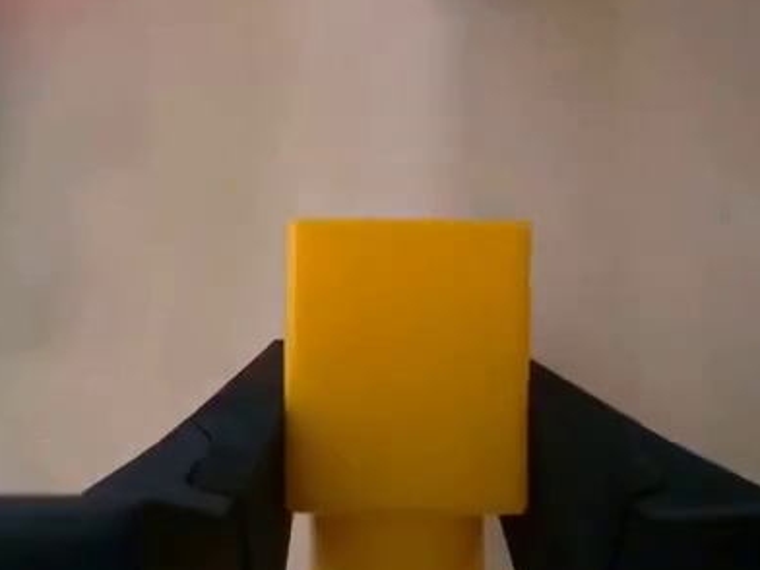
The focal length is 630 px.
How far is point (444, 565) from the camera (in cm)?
8.0
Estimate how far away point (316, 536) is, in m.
0.083
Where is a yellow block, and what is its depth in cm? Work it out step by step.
Position in the image: (404, 285)
Opposite edges: (287, 414), (523, 418)
Size in the image = sqrt((523 - 287)^2 + (418 - 414)^2) = 236 px
Physical size: about 2.9 cm
Distance from the camera = focal length * physical size / size in the image = 630 * 2.9 / 236 = 7.7 cm
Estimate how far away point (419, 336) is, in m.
0.077
